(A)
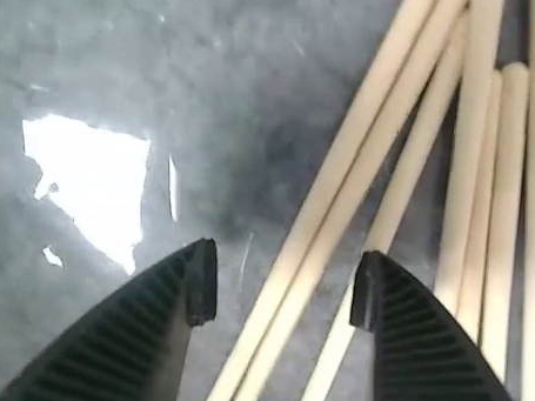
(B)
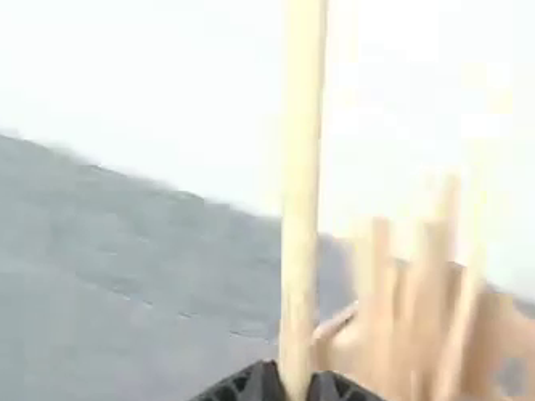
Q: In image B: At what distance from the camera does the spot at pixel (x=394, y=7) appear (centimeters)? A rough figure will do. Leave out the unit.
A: 40
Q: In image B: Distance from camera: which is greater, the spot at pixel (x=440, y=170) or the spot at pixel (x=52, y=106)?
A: spot at pixel (x=52, y=106)
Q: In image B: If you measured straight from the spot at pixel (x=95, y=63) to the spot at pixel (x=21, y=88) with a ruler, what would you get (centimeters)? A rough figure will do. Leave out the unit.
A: 6
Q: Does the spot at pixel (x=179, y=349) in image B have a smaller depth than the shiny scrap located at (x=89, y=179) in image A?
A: no
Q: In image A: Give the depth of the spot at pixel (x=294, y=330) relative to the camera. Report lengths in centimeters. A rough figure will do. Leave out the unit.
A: 13
